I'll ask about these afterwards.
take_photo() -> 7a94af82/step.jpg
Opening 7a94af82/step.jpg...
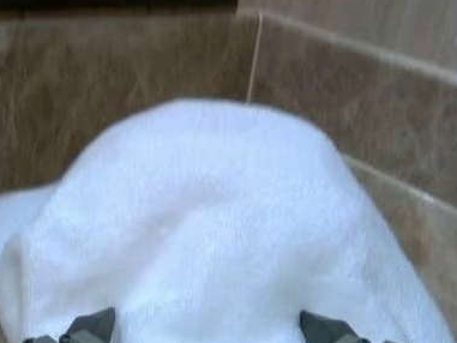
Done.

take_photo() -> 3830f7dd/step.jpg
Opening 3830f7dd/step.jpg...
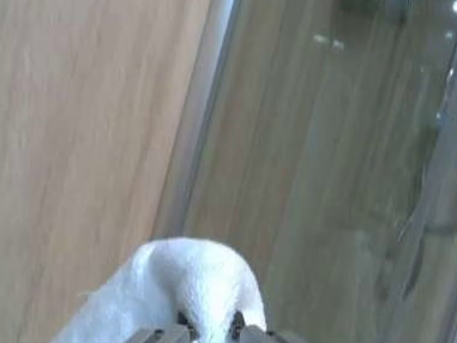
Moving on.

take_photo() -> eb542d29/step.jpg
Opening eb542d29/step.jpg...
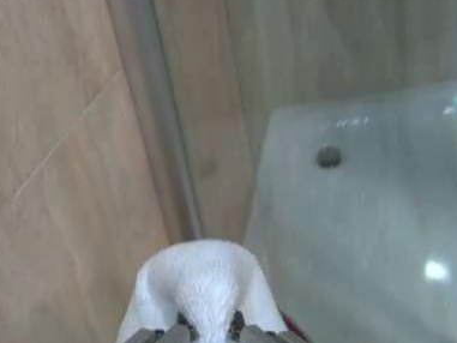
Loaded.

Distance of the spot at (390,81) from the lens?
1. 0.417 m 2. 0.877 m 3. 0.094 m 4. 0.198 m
1.
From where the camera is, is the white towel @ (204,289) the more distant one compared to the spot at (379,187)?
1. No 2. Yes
1.
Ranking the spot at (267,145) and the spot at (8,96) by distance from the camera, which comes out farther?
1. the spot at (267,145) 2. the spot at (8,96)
1.
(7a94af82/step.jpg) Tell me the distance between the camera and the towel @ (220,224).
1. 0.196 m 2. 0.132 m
1.
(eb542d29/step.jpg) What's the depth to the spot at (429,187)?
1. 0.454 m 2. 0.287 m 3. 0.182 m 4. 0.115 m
1.
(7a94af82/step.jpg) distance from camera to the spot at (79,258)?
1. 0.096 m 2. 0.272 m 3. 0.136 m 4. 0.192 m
4.
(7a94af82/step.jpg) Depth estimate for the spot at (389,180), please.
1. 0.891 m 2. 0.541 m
2.
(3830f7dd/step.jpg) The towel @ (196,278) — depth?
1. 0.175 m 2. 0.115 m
1.
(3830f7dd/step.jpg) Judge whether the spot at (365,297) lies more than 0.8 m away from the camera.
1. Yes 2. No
2.
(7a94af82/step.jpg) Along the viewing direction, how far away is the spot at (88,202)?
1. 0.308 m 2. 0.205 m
2.
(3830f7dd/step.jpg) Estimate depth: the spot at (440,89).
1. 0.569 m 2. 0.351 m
1.
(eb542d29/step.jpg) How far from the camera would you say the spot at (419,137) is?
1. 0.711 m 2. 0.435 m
2.
